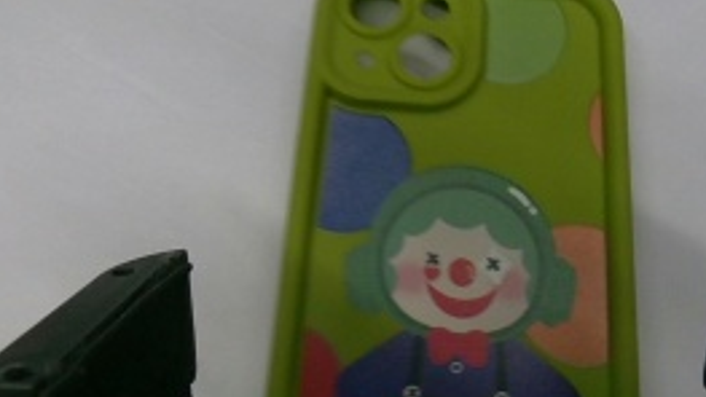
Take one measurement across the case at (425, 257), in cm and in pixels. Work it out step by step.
Actual size ≈ 7.8 cm
Edge pixels: (285, 257), (632, 257)
Apparent size = 632 - 285 = 347 px
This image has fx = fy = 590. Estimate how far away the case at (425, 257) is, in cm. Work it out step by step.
Depth = focal length · actual size / apparent size = 590 · 7.8 / 347 = 13.3 cm
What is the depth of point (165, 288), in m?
0.080
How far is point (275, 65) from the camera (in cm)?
15.0
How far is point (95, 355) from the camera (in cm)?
6.5
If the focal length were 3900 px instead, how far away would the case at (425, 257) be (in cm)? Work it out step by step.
Depth = focal length · actual size / apparent size = 3900 · 7.8 / 347 = 87.7 cm
